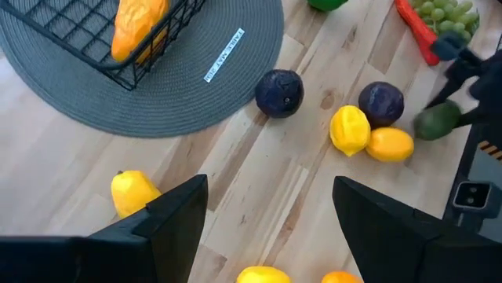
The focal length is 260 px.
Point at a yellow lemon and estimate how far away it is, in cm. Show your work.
Location: (349, 125)
Opposite edges: (334, 115), (365, 145)
Apparent size = √((365 - 334)² + (145 - 115)²) = 43 px
Physical size ≈ 5.8 cm
Depth = focal length · physical size / apparent size = 260 · 5.8 / 43 = 35.1 cm
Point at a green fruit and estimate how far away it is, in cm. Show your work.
Location: (434, 123)
Opposite edges: (431, 108), (443, 136)
Apparent size = √((443 - 431)² + (136 - 108)²) = 30 px
Physical size ≈ 4.3 cm
Depth = focal length · physical size / apparent size = 260 · 4.3 / 30 = 37.3 cm
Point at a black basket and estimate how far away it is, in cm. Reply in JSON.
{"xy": [74, 22], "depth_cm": 31.5}
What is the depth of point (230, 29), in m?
0.37
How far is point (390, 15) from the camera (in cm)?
44.1
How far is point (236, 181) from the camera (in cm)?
33.4
